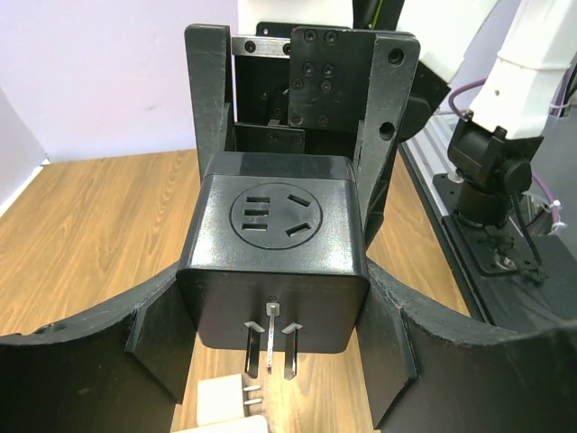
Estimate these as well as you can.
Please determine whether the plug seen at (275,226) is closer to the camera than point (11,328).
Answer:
Yes
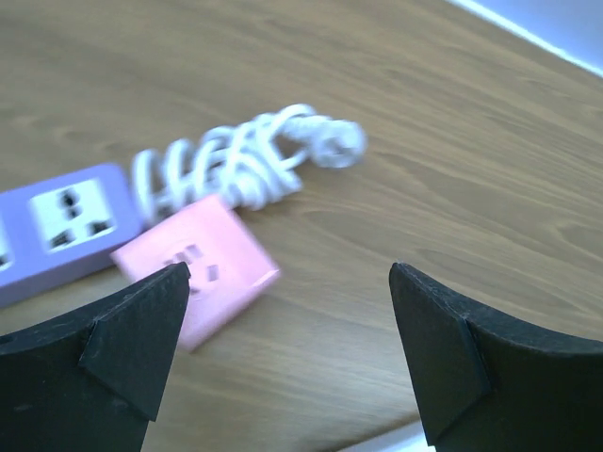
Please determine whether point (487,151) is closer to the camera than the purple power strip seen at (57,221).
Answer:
No
